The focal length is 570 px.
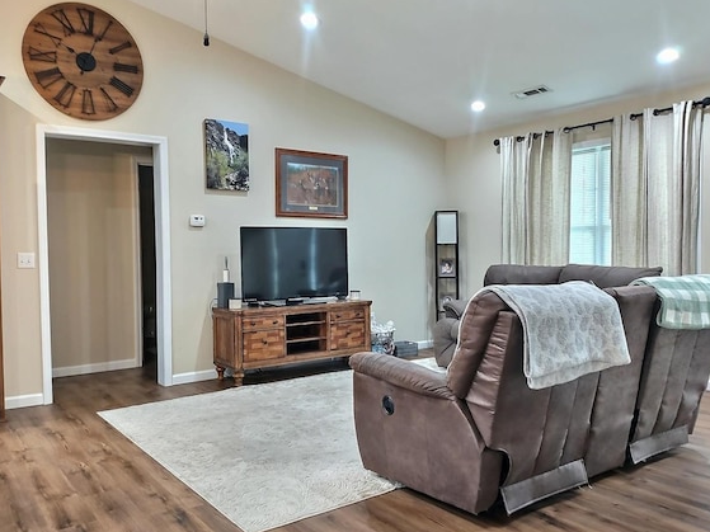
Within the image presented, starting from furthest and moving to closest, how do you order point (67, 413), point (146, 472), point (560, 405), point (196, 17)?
point (196, 17) > point (67, 413) > point (146, 472) > point (560, 405)

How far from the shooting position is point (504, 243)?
611 centimetres

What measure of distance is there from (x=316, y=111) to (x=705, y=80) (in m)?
3.41

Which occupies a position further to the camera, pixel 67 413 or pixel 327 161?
pixel 327 161

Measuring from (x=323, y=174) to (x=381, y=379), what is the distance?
3587mm

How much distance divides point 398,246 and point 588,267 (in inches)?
85.6

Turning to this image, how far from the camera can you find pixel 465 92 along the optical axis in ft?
18.2

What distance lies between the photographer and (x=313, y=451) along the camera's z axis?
3.23 metres

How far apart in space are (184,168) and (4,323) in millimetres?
1911

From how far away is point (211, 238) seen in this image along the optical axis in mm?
5193

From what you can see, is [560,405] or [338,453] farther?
[338,453]

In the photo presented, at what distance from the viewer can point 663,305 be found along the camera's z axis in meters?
2.77

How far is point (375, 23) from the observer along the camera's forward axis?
14.9ft

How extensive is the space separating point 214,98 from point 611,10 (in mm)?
3274

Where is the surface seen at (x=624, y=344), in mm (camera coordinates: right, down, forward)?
(1174, 344, 2523)

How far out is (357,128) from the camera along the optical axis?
6.17 meters

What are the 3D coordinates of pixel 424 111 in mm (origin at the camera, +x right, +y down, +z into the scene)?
(746, -1660, 6168)

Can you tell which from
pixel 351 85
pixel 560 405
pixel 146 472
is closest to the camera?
pixel 560 405

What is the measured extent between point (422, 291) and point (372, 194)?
1329 mm

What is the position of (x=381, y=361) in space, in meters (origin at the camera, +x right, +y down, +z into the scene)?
(0.13, 0.45, 2.71)

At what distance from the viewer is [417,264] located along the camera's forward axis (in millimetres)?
6718

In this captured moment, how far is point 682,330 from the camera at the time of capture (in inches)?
115

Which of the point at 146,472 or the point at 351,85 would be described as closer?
the point at 146,472
